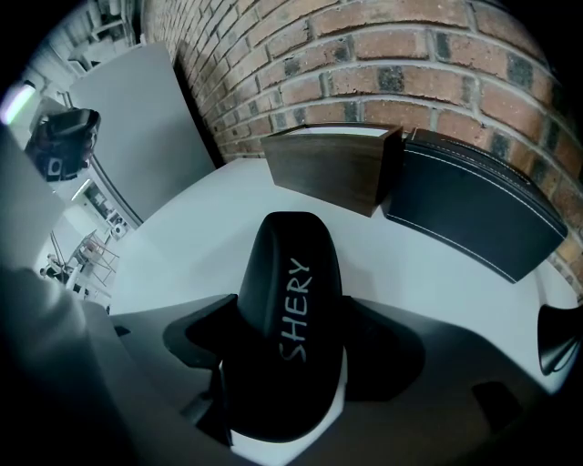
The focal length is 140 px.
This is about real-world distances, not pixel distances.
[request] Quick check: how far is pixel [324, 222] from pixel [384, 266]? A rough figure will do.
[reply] 4 in.
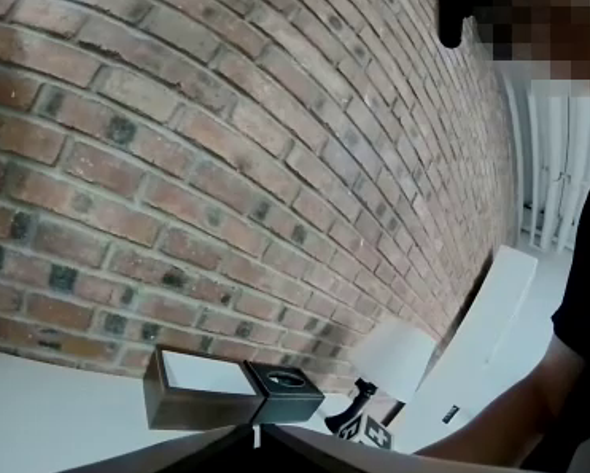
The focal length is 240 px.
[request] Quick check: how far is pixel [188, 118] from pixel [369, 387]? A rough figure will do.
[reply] 29 in.
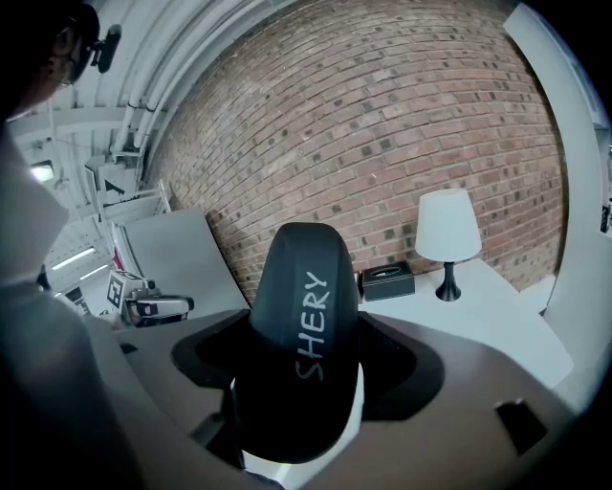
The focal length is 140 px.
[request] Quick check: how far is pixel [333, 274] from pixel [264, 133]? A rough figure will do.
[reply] 32 in.
